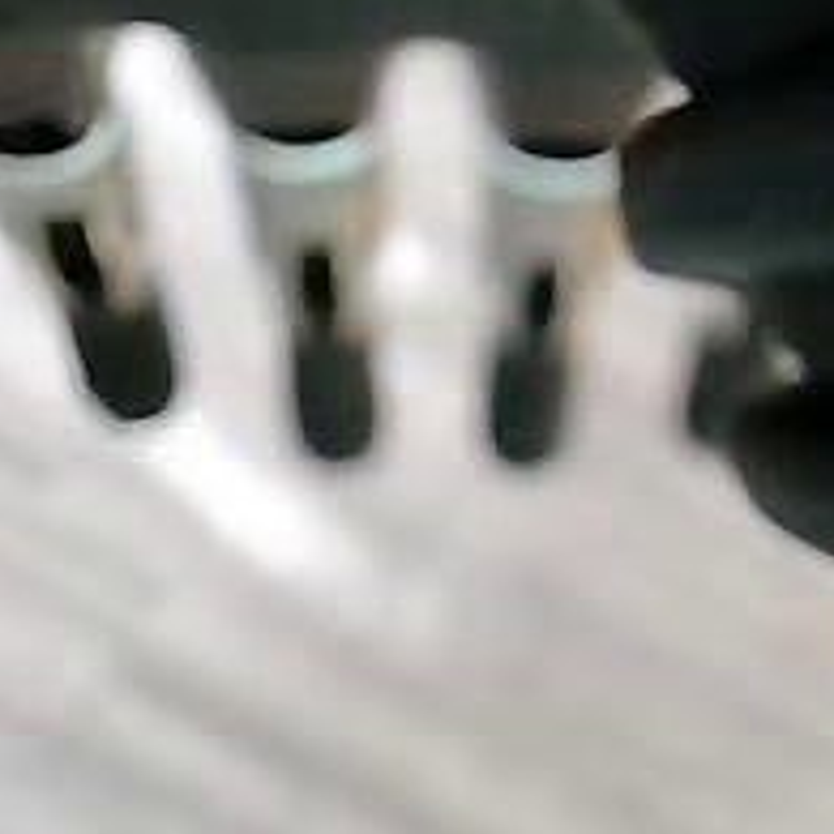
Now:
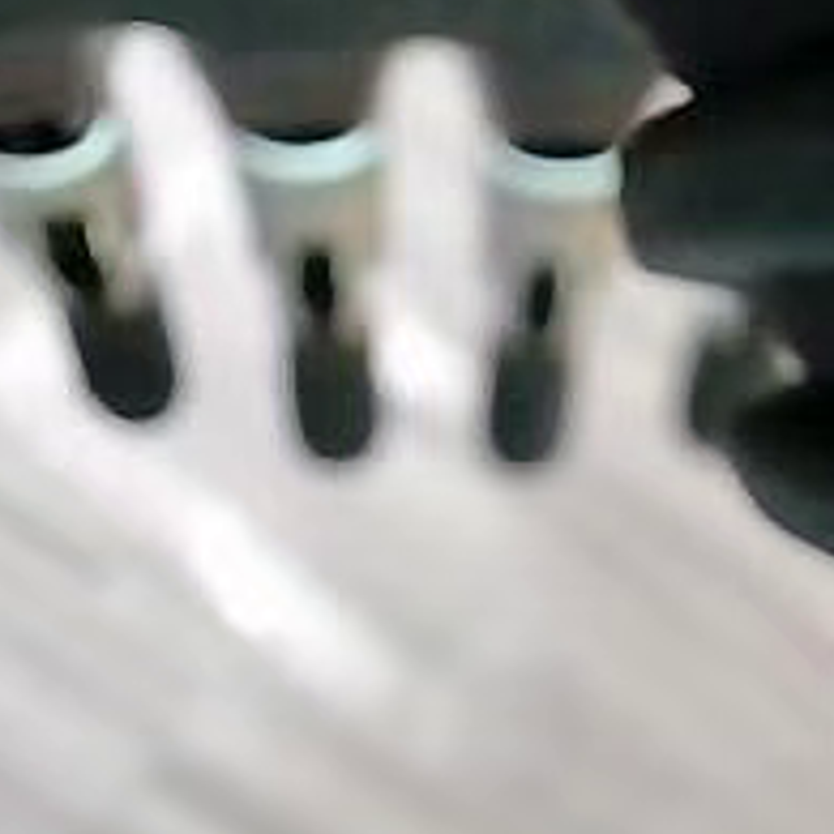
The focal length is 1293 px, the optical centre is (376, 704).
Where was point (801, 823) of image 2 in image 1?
[798, 694]
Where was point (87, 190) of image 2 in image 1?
on the gripper
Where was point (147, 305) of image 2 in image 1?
on the gripper
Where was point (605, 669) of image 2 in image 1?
[587, 549]
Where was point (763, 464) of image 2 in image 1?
on the gripper
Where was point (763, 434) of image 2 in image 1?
on the gripper
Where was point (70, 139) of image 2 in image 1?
on the gripper
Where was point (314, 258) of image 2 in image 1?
on the gripper
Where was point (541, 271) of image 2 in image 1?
on the gripper
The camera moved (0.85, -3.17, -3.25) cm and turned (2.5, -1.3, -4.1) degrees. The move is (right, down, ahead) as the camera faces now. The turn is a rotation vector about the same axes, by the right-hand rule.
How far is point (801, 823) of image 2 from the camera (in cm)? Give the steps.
Same point in image 1: (798, 694)
Lens distortion: small
With the camera's turn undone = (798, 694) rotated by (-2.5, 1.3, 4.1) degrees = (829, 782)
Parallax in y = 782 − 823 = -41 px
Pixels from centre = 782 − 704 = 78 px
Depth = (focal length × move down − pixels from centre × move ahead) ÷ parallax = (1293 × (-3.17) − 78 × (-3.25)) ÷ (-41) = (-4098.81 − (-253.5)) ÷ (-41) = -3845.31 ÷ (-41) = 93.8 cm
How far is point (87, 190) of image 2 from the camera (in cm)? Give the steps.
Same point in image 1: it moves with the camera, so can't triangulate
Depth ≈ 12.9 cm
